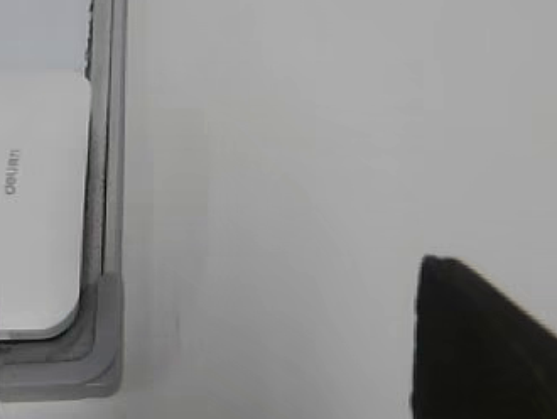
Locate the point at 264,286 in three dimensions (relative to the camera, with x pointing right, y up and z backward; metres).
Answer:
(-0.007, -0.034, -0.374)

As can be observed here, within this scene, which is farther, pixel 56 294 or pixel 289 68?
pixel 289 68

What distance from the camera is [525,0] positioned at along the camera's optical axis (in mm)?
500

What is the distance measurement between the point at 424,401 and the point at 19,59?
0.349m

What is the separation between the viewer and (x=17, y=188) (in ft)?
1.156

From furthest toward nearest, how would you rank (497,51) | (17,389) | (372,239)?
(497,51)
(372,239)
(17,389)

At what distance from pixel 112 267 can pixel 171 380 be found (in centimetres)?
5.4

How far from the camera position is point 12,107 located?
0.379 metres

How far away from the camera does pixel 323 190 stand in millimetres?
407

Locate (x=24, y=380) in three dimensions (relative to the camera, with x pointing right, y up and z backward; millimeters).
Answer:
(-99, -67, -323)

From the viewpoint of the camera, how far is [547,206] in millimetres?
419

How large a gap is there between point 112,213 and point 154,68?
0.324ft

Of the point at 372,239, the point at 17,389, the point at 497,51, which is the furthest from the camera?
the point at 497,51

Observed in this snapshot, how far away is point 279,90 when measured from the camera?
0.437 m

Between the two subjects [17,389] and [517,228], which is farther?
[517,228]

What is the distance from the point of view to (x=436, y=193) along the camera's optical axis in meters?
0.415

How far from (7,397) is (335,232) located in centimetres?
16.2

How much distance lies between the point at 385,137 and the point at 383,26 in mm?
81

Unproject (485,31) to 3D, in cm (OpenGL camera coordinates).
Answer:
(11.8, 10.3, -48.1)

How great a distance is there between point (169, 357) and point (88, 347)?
0.115 feet

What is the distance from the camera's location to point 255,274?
377 mm

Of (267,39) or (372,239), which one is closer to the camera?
(372,239)

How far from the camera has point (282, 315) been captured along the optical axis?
368 millimetres
